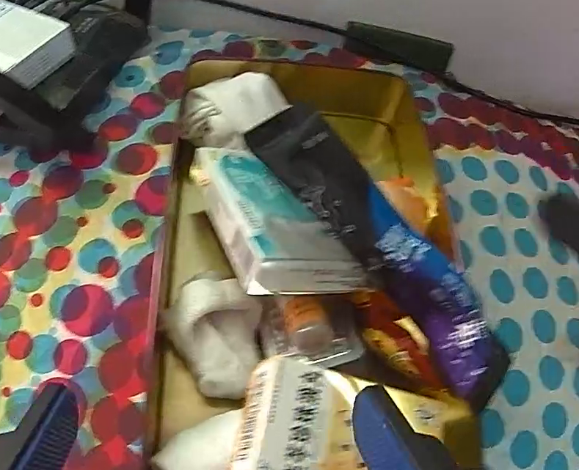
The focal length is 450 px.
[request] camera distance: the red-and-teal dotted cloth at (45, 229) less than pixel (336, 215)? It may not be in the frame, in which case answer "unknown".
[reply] No.
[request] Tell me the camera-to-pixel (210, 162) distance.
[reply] Around 23.0 cm.
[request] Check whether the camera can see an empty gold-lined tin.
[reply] No.
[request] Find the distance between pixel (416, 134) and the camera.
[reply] Around 27.9 cm.
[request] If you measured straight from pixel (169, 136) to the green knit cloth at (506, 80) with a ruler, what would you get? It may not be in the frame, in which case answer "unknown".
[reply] unknown
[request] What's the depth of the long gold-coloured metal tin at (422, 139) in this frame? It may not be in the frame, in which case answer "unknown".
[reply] Around 27.2 cm.
